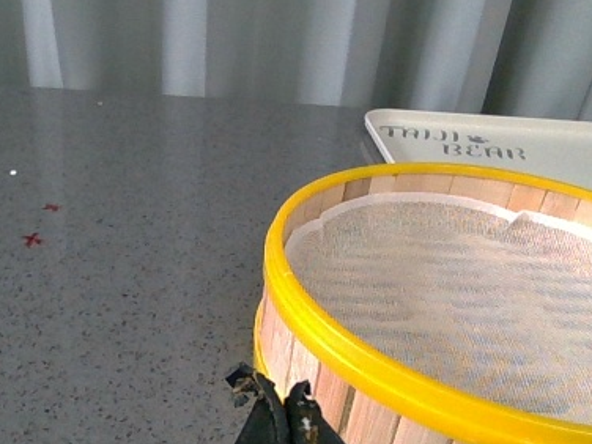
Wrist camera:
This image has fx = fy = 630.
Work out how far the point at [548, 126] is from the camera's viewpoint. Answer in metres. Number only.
0.709

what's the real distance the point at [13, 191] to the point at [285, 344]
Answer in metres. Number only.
0.289

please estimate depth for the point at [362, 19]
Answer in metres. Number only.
0.677

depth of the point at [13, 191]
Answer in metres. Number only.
0.442

